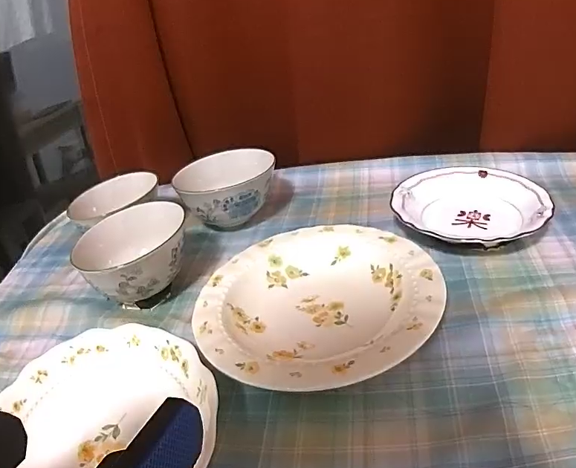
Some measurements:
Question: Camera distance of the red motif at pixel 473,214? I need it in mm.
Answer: Looks like 474 millimeters.

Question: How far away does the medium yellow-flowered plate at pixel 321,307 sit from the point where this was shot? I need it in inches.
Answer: Estimated at 15 inches.

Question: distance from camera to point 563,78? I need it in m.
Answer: I'd say 0.52 meters.

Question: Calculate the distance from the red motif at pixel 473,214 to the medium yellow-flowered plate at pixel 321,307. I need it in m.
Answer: About 0.21 meters.

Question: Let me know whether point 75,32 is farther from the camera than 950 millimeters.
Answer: no

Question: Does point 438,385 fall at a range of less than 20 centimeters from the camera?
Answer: no

